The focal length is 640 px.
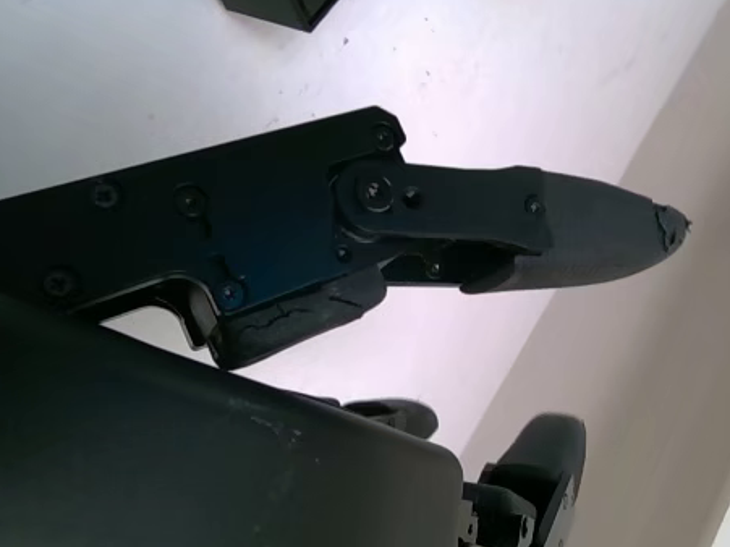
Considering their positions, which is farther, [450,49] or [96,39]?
[450,49]

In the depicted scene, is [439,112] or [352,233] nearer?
[352,233]

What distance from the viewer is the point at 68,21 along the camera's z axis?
182mm

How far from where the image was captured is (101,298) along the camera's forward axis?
0.07 meters

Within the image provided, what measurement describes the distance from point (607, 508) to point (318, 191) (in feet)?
2.57

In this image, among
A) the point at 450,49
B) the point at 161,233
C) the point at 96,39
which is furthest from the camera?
the point at 450,49

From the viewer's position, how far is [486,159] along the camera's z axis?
436 millimetres

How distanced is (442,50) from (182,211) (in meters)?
0.28

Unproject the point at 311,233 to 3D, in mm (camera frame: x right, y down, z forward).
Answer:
(-7, -5, 86)

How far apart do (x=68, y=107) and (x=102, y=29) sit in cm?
2.4

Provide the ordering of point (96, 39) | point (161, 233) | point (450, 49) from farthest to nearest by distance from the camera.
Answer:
point (450, 49) → point (96, 39) → point (161, 233)

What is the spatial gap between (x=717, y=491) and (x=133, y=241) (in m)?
0.85

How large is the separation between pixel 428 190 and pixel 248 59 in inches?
6.56

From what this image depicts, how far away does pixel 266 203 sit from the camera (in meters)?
0.08

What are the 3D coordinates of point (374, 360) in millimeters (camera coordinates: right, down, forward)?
(7, 57, 418)

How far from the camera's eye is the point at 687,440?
75.4cm

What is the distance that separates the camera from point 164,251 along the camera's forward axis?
7.8 cm

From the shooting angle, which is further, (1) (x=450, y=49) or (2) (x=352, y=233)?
(1) (x=450, y=49)

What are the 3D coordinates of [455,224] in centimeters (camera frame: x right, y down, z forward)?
(1.3, -0.7, 9.3)

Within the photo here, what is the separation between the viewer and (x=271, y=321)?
0.09 meters

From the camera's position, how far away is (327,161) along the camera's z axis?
89 mm

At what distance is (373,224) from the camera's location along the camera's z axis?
0.286 feet

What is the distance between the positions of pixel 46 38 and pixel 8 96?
0.02 m
